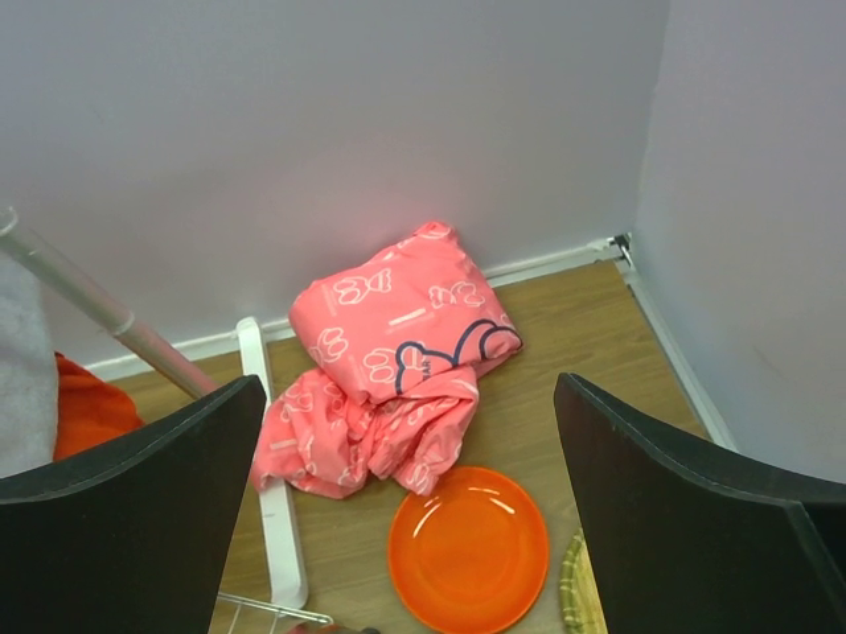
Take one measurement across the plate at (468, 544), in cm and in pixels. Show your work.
Real size ≈ 14.9 cm
Edge pixels: (389, 550), (547, 550)
Apparent size = 547 - 389 = 158 px
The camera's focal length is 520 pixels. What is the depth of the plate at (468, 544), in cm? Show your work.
Distance = focal length × real size / apparent size = 520 × 14.9 / 158 = 49.0 cm
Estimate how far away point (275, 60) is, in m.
0.464
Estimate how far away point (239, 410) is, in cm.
13.2
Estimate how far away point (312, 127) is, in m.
0.520
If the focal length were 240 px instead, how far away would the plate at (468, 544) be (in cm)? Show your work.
Distance = focal length × real size / apparent size = 240 × 14.9 / 158 = 22.6 cm
